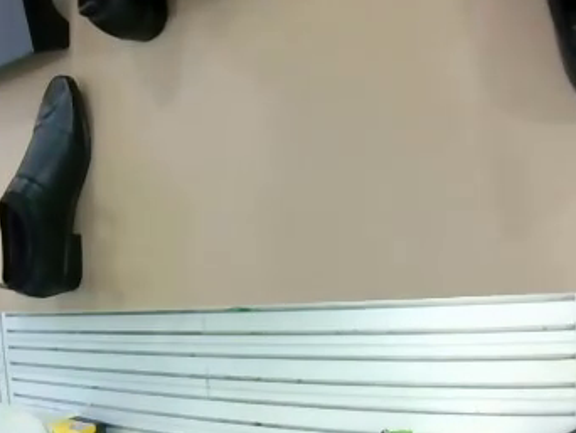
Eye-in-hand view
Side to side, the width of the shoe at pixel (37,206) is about 8cm.
